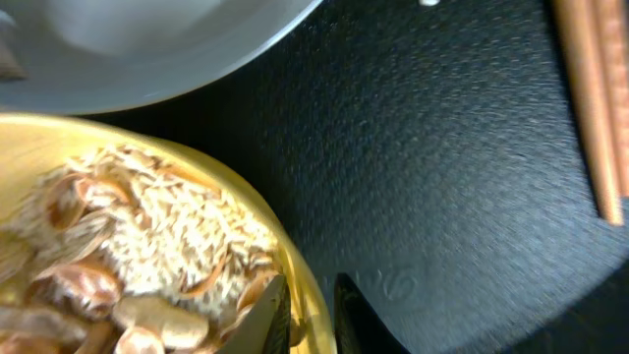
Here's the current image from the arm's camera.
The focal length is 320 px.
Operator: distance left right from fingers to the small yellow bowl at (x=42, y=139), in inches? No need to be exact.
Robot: Lining my fingers up with the small yellow bowl at (x=42, y=139) takes a sideways move of 3 in left.
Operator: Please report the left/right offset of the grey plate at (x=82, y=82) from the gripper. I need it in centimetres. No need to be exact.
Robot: With respect to the gripper tips, the lateral displacement of the grey plate at (x=82, y=82) is 6 cm left.
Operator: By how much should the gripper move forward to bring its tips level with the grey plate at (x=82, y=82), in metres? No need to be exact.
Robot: Moving straight along its axis, the tool tip reaches the level of the grey plate at (x=82, y=82) after 0.02 m.
